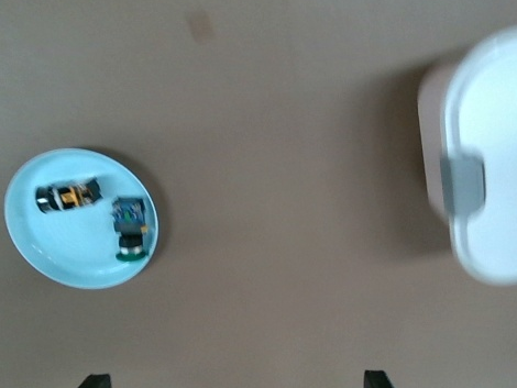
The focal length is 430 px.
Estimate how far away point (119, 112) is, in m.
0.503
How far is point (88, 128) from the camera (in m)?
0.508
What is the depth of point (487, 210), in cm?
40.2
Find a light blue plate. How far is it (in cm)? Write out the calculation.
Location: (69, 246)
Edges: (26, 164), (136, 273)
Apparent size = sqrt((136 - 26)^2 + (273 - 164)^2) = 155 px
Actual size ≈ 18.8 cm
Distance = focal length * actual size / apparent size = 430 * 18.8 / 155 = 52.2 cm
